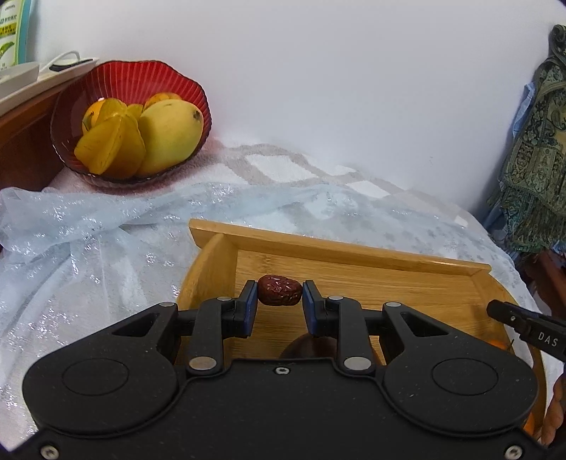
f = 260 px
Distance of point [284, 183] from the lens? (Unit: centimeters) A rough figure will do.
36 centimeters

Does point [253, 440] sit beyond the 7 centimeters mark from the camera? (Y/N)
N

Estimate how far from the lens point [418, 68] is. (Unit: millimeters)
384 millimeters

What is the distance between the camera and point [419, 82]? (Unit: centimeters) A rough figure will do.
40 centimeters

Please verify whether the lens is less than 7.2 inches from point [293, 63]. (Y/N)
N

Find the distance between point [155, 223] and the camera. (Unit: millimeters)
215 millimeters

